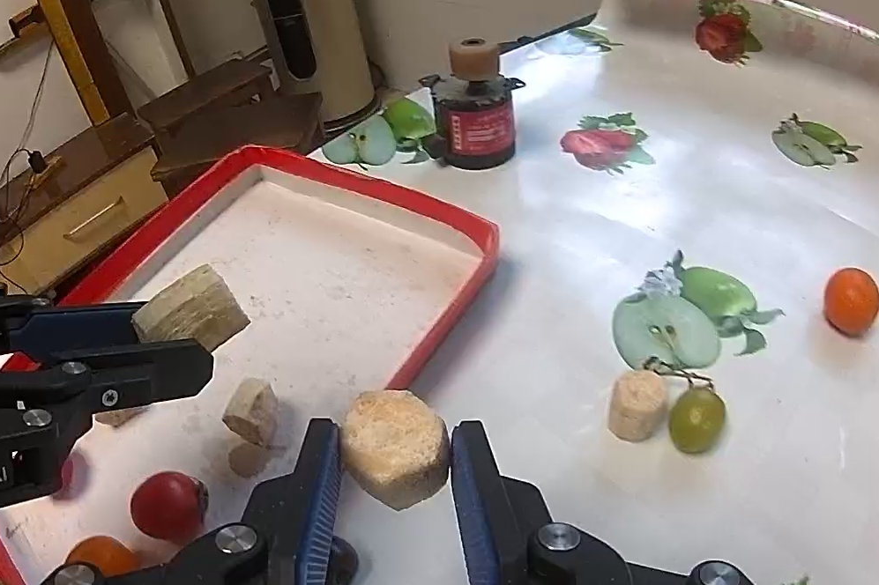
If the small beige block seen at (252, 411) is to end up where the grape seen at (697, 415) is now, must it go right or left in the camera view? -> right
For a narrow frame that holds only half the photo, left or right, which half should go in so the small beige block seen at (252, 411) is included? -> left
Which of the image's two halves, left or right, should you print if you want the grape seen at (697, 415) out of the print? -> left
